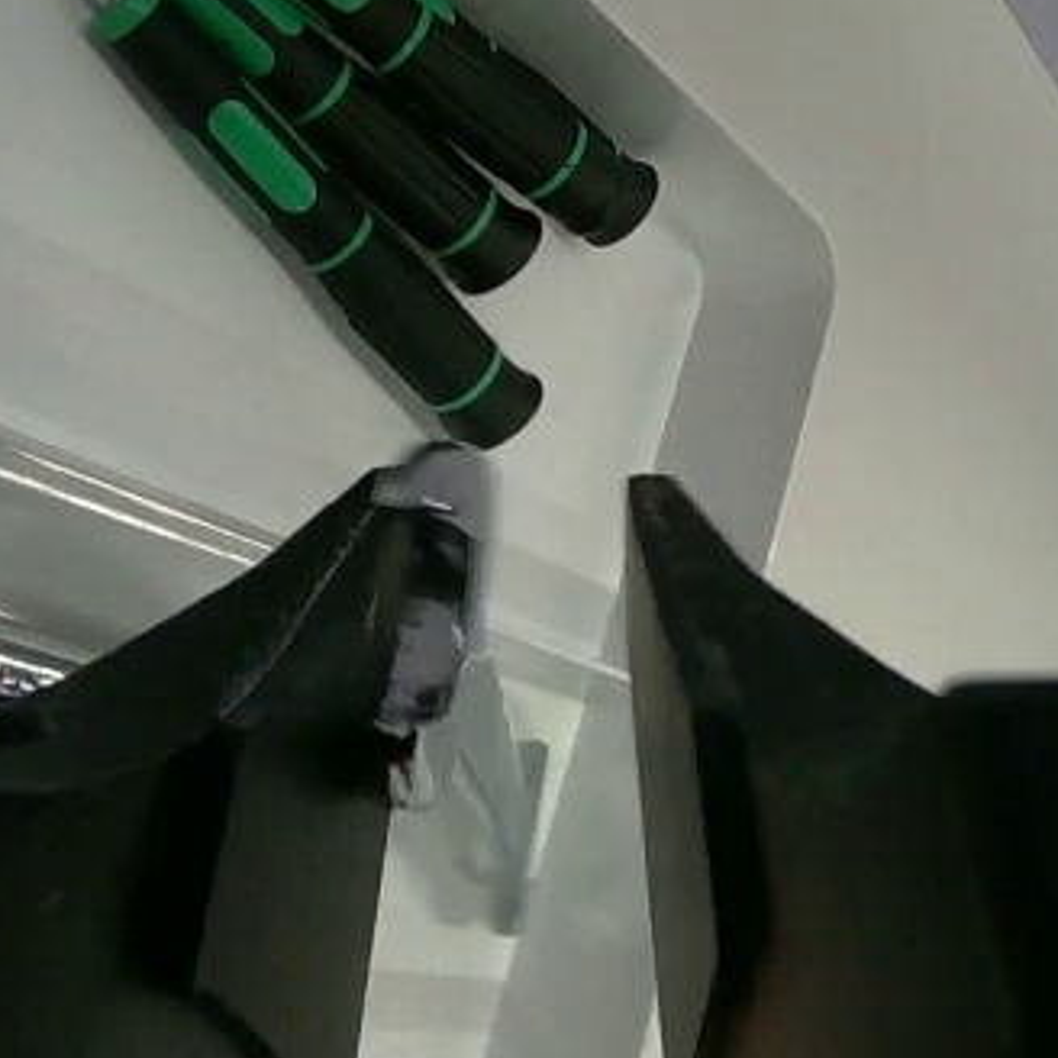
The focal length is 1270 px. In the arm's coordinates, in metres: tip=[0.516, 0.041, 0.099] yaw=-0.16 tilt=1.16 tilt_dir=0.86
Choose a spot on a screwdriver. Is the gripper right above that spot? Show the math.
Screwdriver: pixel (382, 288)
Going straight down, the gripper lands at: (187, 468)
Error right in the picture ≈ 0.029 m
Error up in the picture ≈ 0.029 m
Picture right, in the arm's axes = (cos(yaw), sin(yaw)) = (cos(-0.16), sin(-0.16)) = (0.987, -0.159)
Picture up, in the arm's axes = (-sin(yaw), cos(yaw)) = (0.159, 0.987)
Move = error right · picture right + error up · picture up = 0.029 · (0.987, -0.159) + 0.029 · (0.159, 0.987) = (0.033, 0.024) m
New position = tip + move = (0.516, 0.041) + (0.033, 0.024) = (0.549, 0.065) m
Length of the move = √(0.033² + 0.024²) = 0.041 m
Lined up (within 0.02 m)? 0.041 ≥ 0.02, so no
